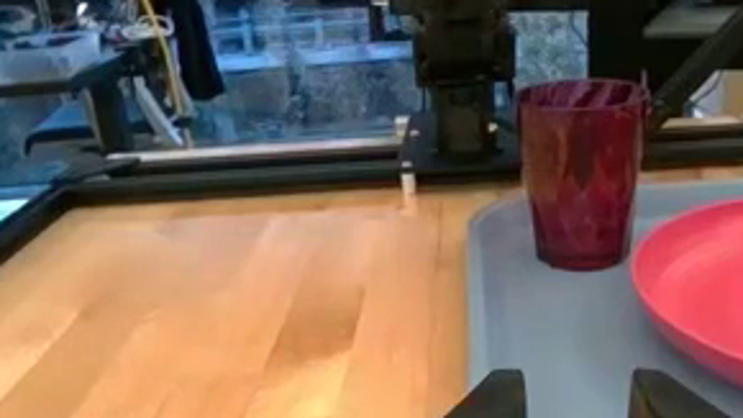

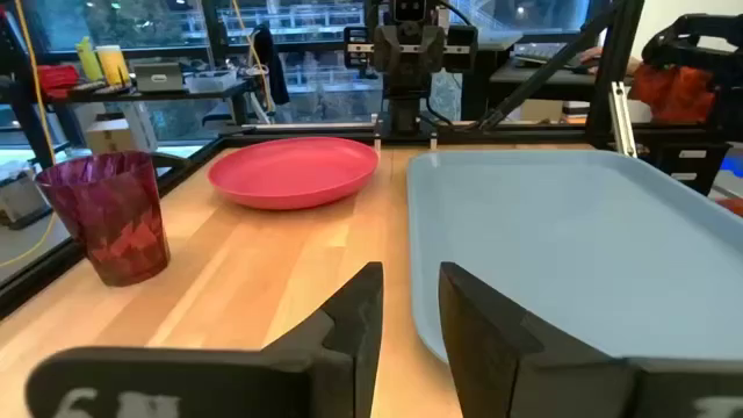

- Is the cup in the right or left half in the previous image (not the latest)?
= right
